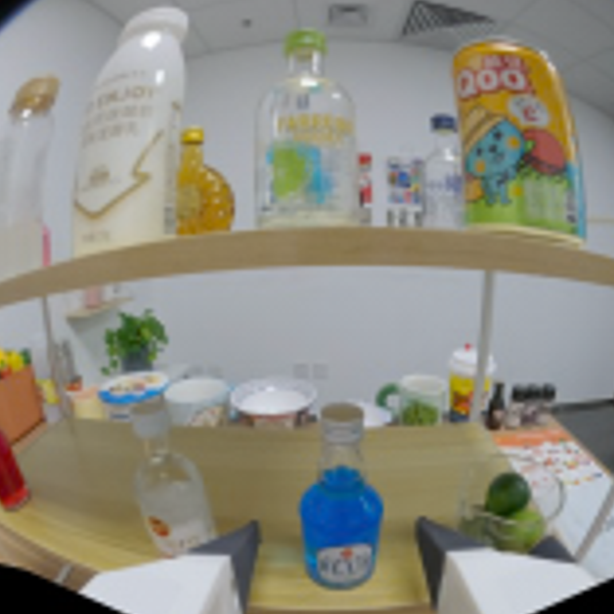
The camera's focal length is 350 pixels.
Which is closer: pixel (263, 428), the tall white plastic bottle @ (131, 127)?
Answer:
tall white plastic bottle @ (131, 127)
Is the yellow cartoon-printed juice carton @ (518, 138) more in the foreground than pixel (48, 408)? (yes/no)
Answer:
yes
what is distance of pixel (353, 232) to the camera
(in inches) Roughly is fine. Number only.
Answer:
4
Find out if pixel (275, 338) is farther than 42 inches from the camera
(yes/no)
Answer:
yes
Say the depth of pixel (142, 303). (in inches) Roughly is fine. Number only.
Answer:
75
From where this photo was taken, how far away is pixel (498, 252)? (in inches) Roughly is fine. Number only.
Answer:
3
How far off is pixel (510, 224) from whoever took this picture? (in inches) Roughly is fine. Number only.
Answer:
4
